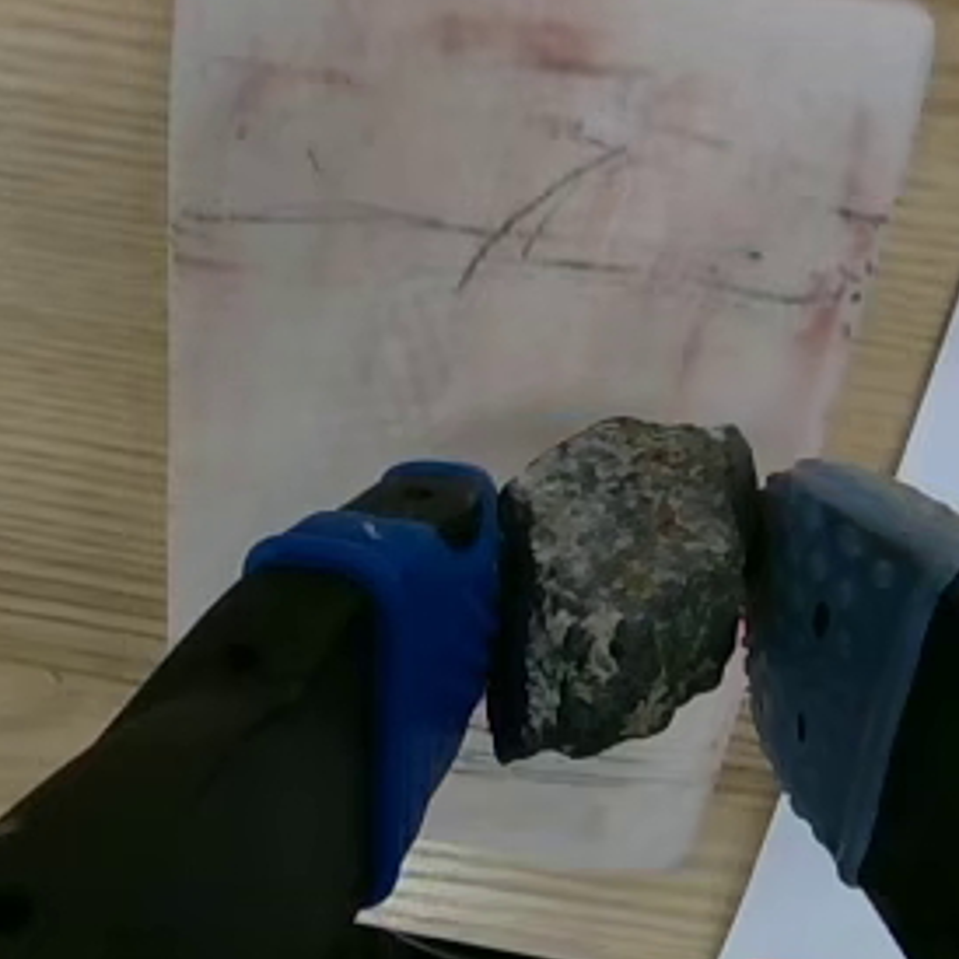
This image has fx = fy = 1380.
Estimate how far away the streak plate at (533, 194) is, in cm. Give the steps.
True size ≈ 5.9 cm
Opposite edges: (173, 269), (876, 269)
Size in the image = 876 − 173 = 703 px
Distance = focal length × true size / size in the image = 1380 × 5.9 / 703 = 11.6 cm
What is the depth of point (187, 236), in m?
0.117
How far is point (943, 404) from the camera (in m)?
0.131
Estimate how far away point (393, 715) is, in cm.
11.7
